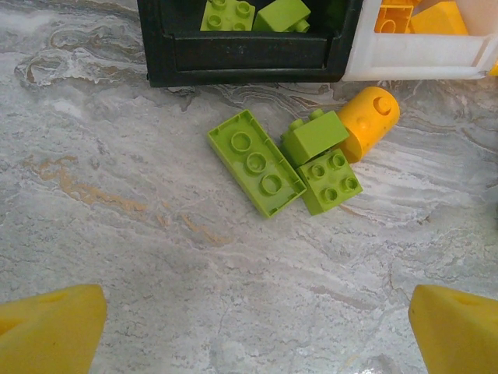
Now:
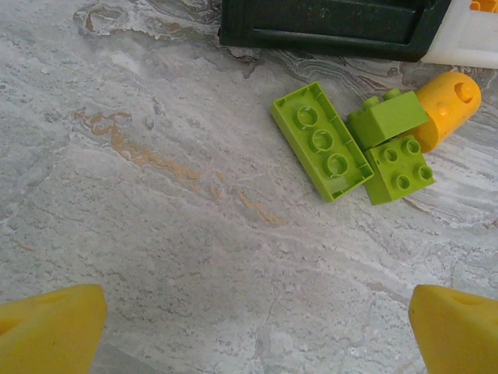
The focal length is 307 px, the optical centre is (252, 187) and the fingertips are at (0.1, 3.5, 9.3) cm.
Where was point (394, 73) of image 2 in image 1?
[325, 90]
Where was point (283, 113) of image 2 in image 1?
[217, 141]
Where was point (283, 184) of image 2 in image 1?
[226, 206]
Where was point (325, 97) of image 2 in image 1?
[256, 122]
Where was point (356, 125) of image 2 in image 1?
[287, 145]
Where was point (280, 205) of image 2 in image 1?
[224, 225]
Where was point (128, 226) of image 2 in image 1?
[82, 261]
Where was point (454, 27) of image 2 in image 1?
[364, 50]
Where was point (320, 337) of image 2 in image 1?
[269, 342]
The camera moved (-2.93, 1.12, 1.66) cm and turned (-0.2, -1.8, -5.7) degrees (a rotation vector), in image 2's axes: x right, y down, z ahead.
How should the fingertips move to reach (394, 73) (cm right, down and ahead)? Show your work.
In image 1: (325, 90)
Lens distortion: small
Corrected for the turn = (325, 90) rotated by (0.2, 1.8, 5.7) degrees = (345, 96)
Disparity in x = 345 - 394 = -49 px
Pixels from centre = 345 - 252 = 93 px
Depth = (focal length * move right - pixels from centre * move ahead) / disparity = (307 * (-2.93) - 93 * 1.66) / (-49) = (-899.51 - 154.38) / (-49) = -1053.89 / (-49) = 21.5 cm
Right of the camera = (x - centre x) * depth / focal length = (394 - 252) * 21.5 / 307 = 9.9 cm
Down from the camera = (y - centre y) * depth / focal length = (73 - 187) * 21.5 / 307 = -8.0 cm
From the fingertips = (right, down, depth) - fingertips = (9.9, -8.0, 21.5) - (0.1, 3.5, 9.3) = (9.8, -11.5, 12.2) cm
If I closed now, would that point be between the fingertips? no
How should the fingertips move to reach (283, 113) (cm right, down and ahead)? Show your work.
In image 1: (217, 141)
Lens distortion: small
Corrected for the turn = (217, 141) rotated by (0.2, 1.8, 5.7) degrees = (231, 137)
Disparity in x = 231 - 283 = -52 px
Pixels from centre = 231 - 252 = -21 px
Depth = (focal length * move right - pixels from centre * move ahead) / disparity = (307 * (-2.93) - (-21) * 1.66) / (-52) = (-899.51 - (-34.86)) / (-52) = -864.65 / (-52) = 16.6 cm
Right of the camera = (x - centre x) * depth / focal length = (283 - 252) * 16.6 / 307 = 1.7 cm
Down from the camera = (y - centre y) * depth / focal length = (113 - 187) * 16.6 / 307 = -4.0 cm
From the fingertips = (right, down, depth) - fingertips = (1.7, -4.0, 16.6) - (0.1, 3.5, 9.3) = (1.6, -7.5, 7.3) cm
If I closed now, would that point be between the fingertips? no
